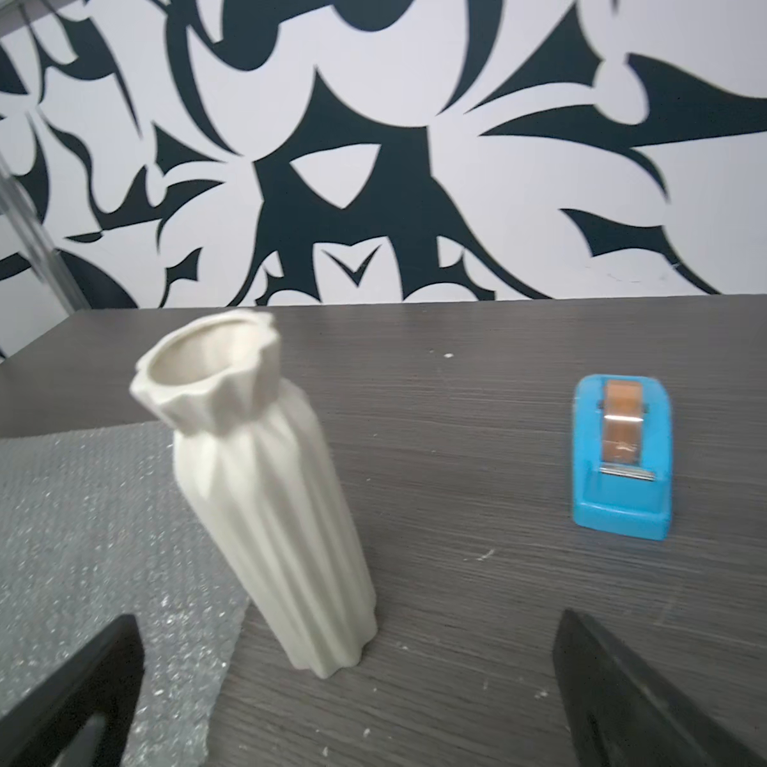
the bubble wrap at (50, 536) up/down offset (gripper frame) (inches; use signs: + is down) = 7.3
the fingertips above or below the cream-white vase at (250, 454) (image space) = below
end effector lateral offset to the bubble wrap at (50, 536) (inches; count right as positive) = -10.6
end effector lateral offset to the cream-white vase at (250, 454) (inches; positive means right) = -1.6
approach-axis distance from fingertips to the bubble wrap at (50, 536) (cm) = 21.1
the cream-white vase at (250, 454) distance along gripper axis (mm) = 65
